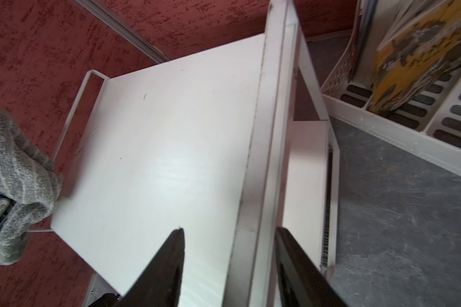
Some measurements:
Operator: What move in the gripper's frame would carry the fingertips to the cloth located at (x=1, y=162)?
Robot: Left 8.7 in / down 1.0 in / forward 3.6 in.
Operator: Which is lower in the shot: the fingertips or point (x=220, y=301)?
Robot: Point (x=220, y=301).
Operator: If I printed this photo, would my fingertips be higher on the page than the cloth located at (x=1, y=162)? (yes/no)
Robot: No.
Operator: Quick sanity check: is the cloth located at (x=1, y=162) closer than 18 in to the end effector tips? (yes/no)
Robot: Yes.
